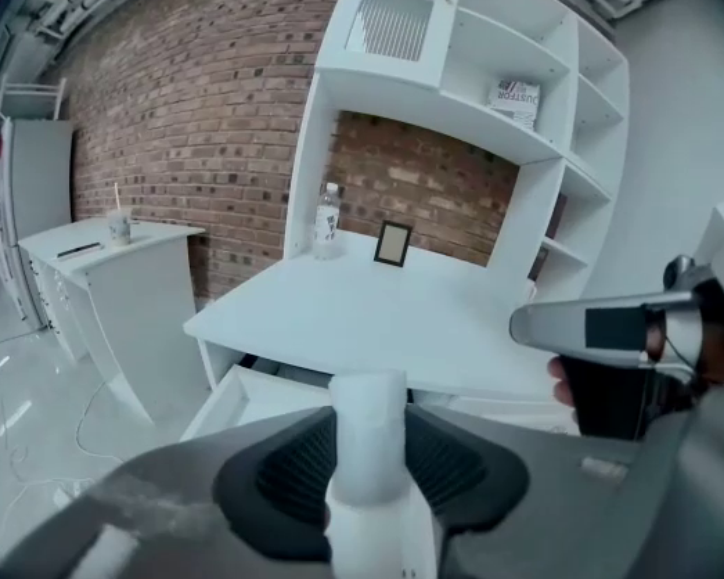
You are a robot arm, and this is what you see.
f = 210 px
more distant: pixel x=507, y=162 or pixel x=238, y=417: pixel x=507, y=162
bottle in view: yes
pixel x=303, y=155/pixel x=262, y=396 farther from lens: pixel x=303, y=155
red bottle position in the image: red bottle not visible
